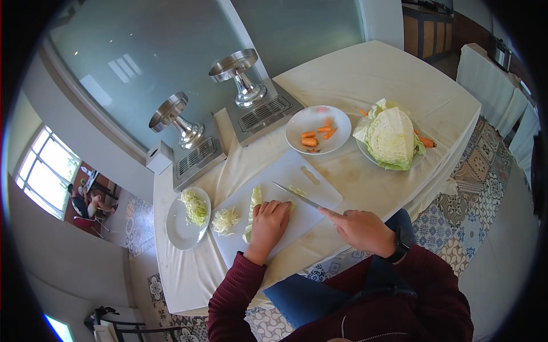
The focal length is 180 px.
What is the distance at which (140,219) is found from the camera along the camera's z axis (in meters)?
1.868

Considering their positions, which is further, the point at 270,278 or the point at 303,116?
the point at 303,116

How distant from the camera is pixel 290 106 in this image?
601mm

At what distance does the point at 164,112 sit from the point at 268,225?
0.678 metres

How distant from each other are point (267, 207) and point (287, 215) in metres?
0.055

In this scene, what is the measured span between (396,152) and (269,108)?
470mm

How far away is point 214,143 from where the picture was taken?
637 millimetres

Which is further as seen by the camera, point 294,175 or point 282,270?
point 294,175

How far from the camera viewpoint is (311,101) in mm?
618

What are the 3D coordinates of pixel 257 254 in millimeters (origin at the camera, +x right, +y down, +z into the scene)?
(-43, 172, 354)

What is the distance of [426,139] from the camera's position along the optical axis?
35.0cm

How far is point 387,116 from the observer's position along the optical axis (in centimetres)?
34.6

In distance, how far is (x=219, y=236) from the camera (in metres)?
0.468

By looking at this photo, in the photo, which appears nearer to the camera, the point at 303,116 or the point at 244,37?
the point at 303,116

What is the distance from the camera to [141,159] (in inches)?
30.02

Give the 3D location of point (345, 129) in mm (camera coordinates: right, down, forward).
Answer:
(210, -142, 495)

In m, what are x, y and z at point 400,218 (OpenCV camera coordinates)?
(0.445, 0.153, 0.503)

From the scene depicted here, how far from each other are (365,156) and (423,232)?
914 mm

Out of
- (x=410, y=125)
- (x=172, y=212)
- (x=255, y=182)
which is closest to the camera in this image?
(x=410, y=125)

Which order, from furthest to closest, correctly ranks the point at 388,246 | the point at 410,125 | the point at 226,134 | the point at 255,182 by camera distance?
1. the point at 226,134
2. the point at 255,182
3. the point at 410,125
4. the point at 388,246

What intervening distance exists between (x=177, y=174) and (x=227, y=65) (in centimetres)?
49.9

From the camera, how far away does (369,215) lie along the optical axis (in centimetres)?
29.3

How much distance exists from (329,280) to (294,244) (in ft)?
0.956
